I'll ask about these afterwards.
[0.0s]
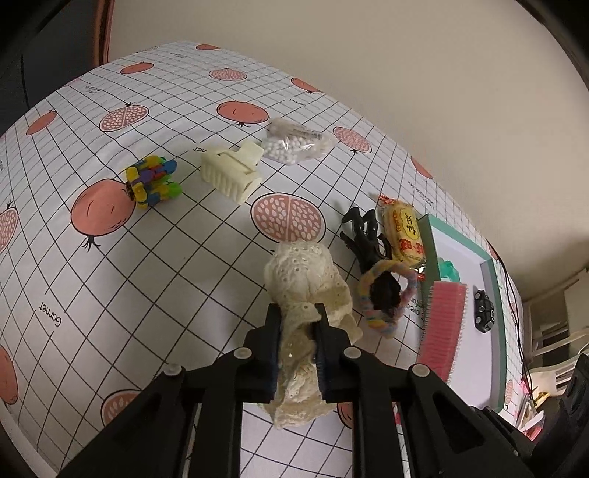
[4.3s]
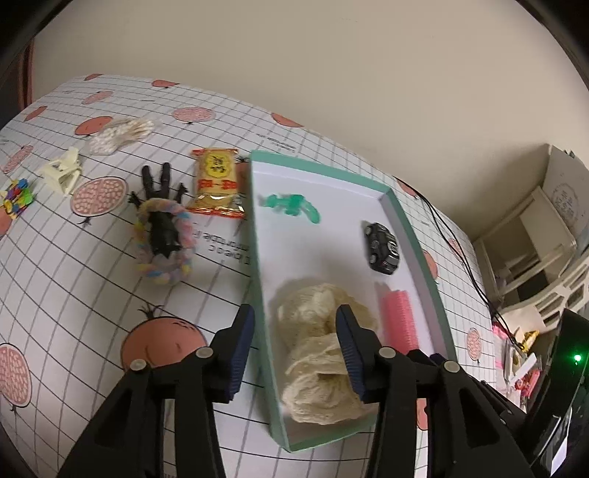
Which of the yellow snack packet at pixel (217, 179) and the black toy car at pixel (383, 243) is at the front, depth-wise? The yellow snack packet.
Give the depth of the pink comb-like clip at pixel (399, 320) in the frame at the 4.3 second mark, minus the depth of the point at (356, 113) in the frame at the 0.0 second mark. -171 mm.
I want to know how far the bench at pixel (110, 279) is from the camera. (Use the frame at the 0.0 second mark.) About 127 mm.
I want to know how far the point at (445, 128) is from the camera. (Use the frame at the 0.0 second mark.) About 343 mm.
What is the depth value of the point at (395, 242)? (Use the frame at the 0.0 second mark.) About 227 mm.
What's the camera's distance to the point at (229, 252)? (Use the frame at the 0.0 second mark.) About 173 mm.
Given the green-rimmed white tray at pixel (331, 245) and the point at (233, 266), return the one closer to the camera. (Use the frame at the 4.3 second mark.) The point at (233, 266).
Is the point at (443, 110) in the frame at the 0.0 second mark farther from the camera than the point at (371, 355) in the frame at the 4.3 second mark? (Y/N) Y.
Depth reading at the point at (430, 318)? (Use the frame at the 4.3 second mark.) About 248 mm.
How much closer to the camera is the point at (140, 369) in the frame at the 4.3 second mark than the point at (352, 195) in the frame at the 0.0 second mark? 197 mm.
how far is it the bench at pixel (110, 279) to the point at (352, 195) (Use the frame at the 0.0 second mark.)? About 258 mm.
